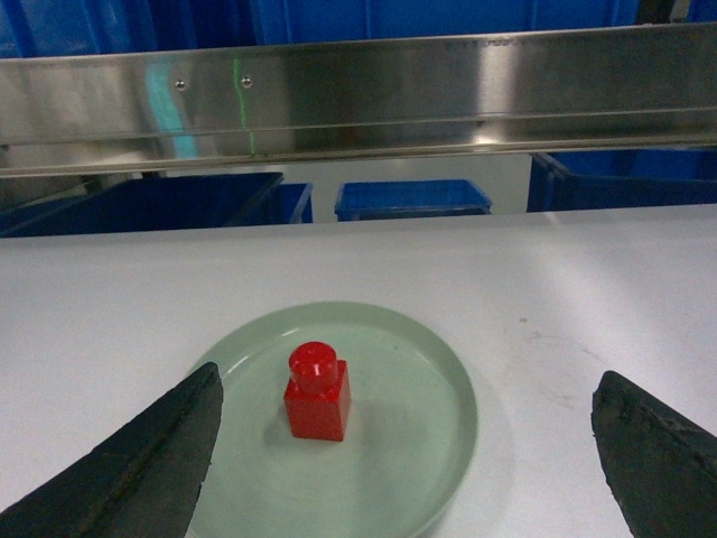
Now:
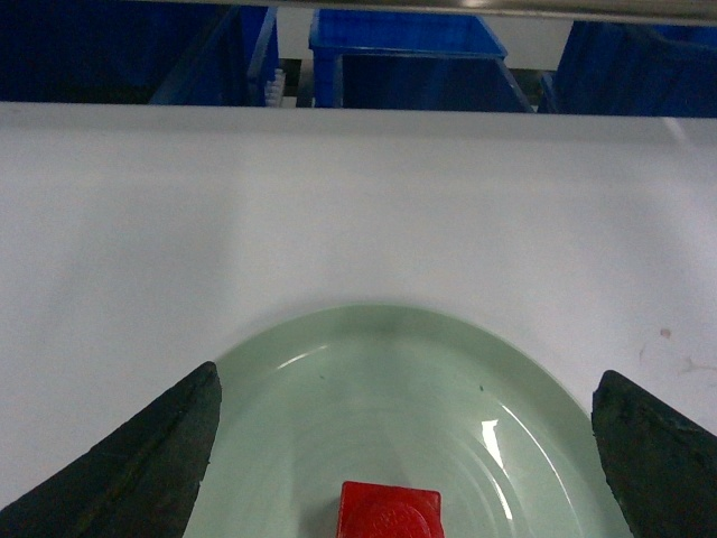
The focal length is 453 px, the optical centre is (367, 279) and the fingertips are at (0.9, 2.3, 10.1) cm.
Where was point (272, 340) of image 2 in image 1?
[270, 321]
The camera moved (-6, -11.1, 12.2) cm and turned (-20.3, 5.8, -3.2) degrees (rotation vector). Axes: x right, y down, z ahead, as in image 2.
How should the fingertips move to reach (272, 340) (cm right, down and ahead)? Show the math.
In image 1: (270, 321)
Lens distortion: small
Corrected for the turn = (270, 321) rotated by (20.3, -5.8, 3.2) degrees = (219, 149)
Disparity in y = 149 - 340 = -191 px
Pixels from centre = 149 - 279 = -130 px
Depth = (focal length · move down - pixels from centre · move ahead) / disparity = (453 · (-11.1) - (-130) · 12.2) / (-191) = (-5028.3 - (-1586)) / (-191) = -3442.3 / (-191) = 18.0 cm
Right of the camera = (x - centre x) · depth / focal length = (272 - 367) · 18.0 / 453 = -3.8 cm
Down from the camera = (y - centre y) · depth / focal length = (340 - 279) · 18.0 / 453 = 2.4 cm
Offset = (right, down, depth) - fingertips = (-3.8, 2.4, 18.0) - (0.9, 2.3, 10.1) = (-4.7, 0.1, 7.9) cm
If I closed now, would that point be between the fingertips? no
